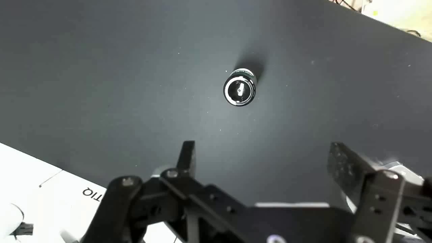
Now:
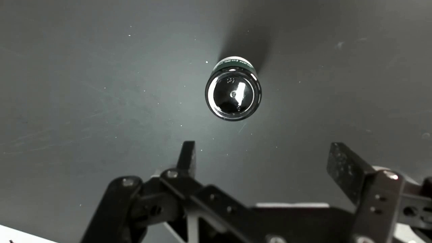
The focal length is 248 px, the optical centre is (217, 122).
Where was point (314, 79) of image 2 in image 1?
[297, 85]
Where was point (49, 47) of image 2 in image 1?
[128, 59]
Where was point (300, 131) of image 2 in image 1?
[288, 120]
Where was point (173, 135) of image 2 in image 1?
[202, 119]
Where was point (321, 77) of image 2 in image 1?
[301, 83]
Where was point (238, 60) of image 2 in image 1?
[244, 71]
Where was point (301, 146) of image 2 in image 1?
[289, 131]
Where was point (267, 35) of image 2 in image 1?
[266, 55]
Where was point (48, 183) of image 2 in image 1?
[115, 149]
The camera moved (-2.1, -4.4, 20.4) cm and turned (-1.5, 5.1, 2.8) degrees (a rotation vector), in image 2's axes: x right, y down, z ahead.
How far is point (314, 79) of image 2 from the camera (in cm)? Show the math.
In image 1: (297, 85)
Lens distortion: small
With the camera's turn undone = (297, 85) rotated by (1.5, -5.1, -2.8) degrees = (272, 76)
Parallax in x = 272 - 314 = -42 px
Pixels from centre = 272 - 217 = 55 px
Depth = (focal length × move right - pixels from centre × move ahead) / parallax = (248 × (-2.1) - 55 × 20.4) / (-42) = (-520.8 - 1122) / (-42) = -1642.8 / (-42) = 39.1 cm
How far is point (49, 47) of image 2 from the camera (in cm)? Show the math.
In image 1: (128, 59)
Lens distortion: small
With the camera's turn undone = (128, 59) rotated by (1.5, -5.1, -2.8) degrees = (98, 55)
Parallax in x = 98 - 49 = 49 px
Pixels from centre = 98 - 217 = -119 px
Depth = (focal length × move right - pixels from centre × move ahead) / parallax = (248 × (-2.1) - (-119) × 20.4) / 49 = (-520.8 - (-2427.6)) / 49 = 1906.8 / 49 = 38.9 cm
